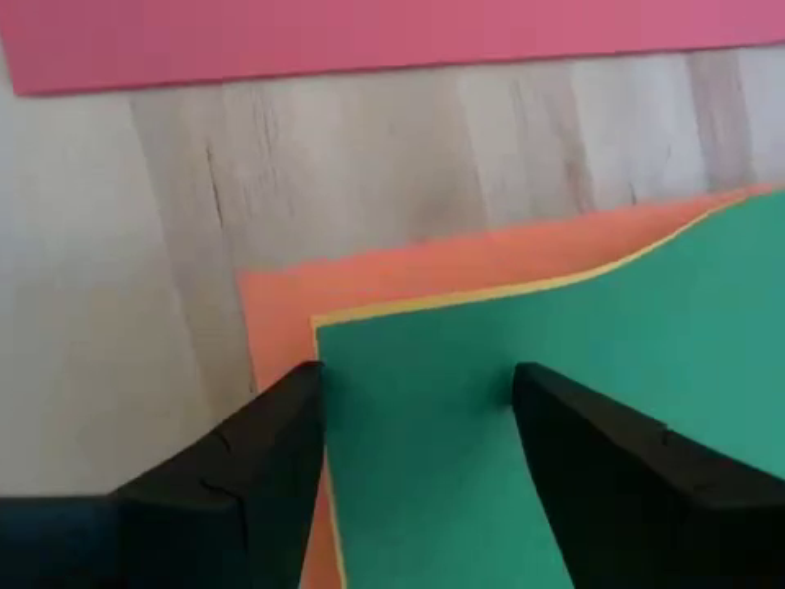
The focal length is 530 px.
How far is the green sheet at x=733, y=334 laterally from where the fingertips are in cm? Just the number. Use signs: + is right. +10.0
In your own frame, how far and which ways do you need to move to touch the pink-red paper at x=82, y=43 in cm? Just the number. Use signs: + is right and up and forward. -7.2, +6.6, +2.6
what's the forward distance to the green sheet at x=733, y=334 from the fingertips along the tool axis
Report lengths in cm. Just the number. 5.3
